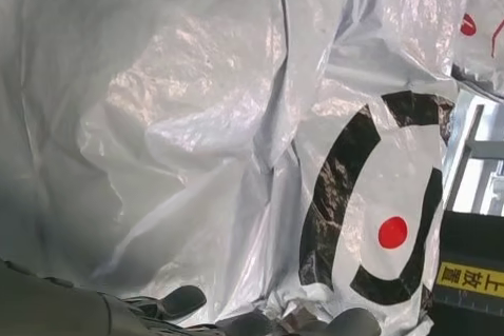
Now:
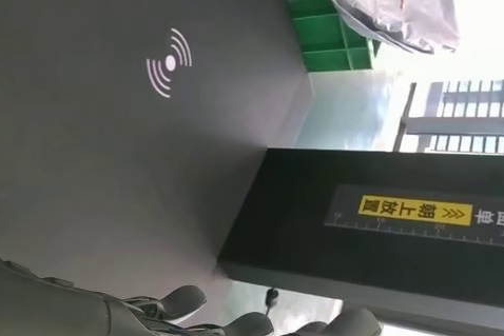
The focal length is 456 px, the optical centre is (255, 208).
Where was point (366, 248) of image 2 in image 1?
[445, 325]
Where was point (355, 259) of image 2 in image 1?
out of view
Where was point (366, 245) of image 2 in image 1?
[445, 322]
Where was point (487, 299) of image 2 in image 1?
out of view
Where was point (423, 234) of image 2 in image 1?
out of view
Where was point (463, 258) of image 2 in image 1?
out of view
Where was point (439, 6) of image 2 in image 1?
out of view
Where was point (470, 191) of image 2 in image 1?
out of view
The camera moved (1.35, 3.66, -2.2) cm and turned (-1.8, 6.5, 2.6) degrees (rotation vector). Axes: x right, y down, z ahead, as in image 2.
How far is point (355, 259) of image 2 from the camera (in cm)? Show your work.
Same point in image 1: out of view, so can't triangulate
Depth by eye ≈ 35.7 cm
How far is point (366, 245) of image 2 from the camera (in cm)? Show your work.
Same point in image 1: (445, 322)
Lens distortion: small
With the camera's turn undone = (445, 322) rotated by (1.8, -6.5, -2.6) degrees = (390, 296)
Shift in y = 296 − 245 = 51 px
Pixels from centre = 296 − 208 = 88 px
Depth = (focal length × move down − pixels from centre × move ahead) ÷ shift = (456 × 3.66 − 88 × (-2.2)) ÷ 51 = (1668.96 − (-193.6)) ÷ 51 = 1862.56 ÷ 51 = 36.5 cm
